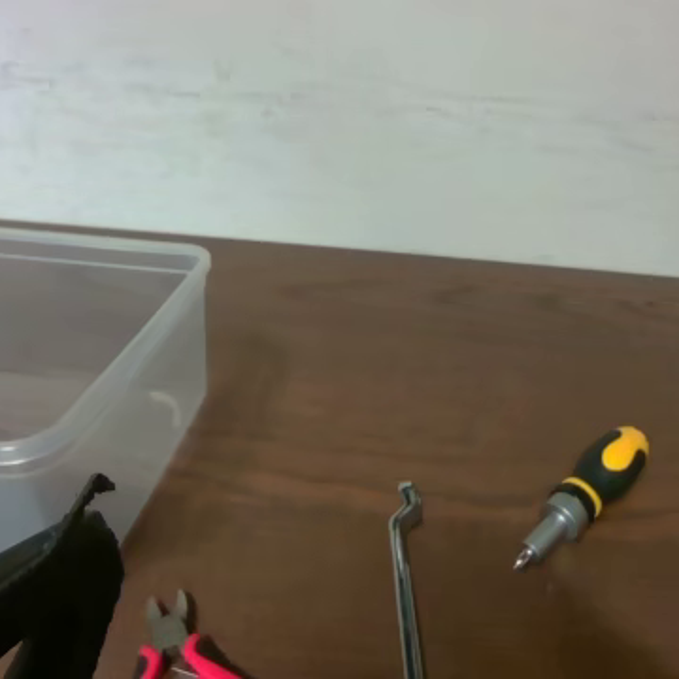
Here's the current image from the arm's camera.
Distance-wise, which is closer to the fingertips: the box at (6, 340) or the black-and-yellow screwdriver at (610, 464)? the black-and-yellow screwdriver
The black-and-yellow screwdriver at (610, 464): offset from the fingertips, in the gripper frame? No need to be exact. 11 cm right, then 13 cm down, then 20 cm forward
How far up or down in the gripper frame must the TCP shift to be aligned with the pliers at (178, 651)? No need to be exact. 15 cm down
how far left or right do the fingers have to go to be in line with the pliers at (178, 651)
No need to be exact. 9 cm left
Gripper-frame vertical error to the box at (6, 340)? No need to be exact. 8 cm down
